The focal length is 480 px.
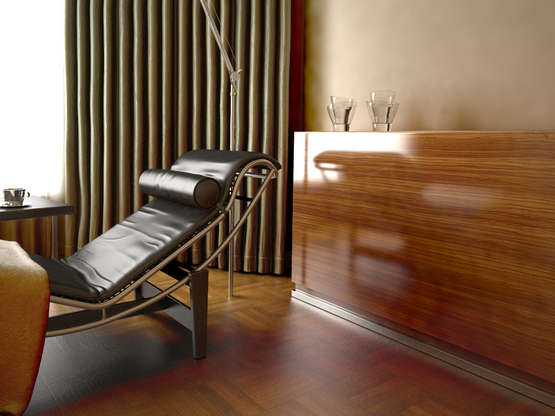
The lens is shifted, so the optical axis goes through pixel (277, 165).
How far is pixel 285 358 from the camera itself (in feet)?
6.12

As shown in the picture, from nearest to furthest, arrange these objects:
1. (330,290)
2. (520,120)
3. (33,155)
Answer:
(520,120), (330,290), (33,155)

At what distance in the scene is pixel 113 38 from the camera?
3.11m

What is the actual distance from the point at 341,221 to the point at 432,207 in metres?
0.52

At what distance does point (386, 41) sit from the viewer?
8.54 ft

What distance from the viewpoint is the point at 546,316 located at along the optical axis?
5.09ft

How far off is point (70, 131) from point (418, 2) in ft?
7.52

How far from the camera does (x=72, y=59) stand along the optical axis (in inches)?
124

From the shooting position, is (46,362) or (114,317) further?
(46,362)

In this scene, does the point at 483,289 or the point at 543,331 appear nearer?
the point at 543,331

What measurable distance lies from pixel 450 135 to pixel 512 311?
2.14 feet

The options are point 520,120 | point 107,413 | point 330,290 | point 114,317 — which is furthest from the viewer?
point 330,290

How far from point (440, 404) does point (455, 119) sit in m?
1.27

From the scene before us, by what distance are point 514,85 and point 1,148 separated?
2.95m

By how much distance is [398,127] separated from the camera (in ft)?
8.38

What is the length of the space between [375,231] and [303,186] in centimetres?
52

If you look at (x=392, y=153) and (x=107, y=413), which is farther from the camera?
(x=392, y=153)

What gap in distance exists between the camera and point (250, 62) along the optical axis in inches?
118

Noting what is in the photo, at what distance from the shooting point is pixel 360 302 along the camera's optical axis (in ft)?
7.20

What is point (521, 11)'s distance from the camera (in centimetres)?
203

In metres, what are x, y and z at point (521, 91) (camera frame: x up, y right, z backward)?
(0.31, 1.04, -2.04)

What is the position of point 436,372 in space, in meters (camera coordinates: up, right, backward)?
(-0.77, 0.59, -1.77)

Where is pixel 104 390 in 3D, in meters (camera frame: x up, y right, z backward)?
(-0.76, -0.58, -1.61)
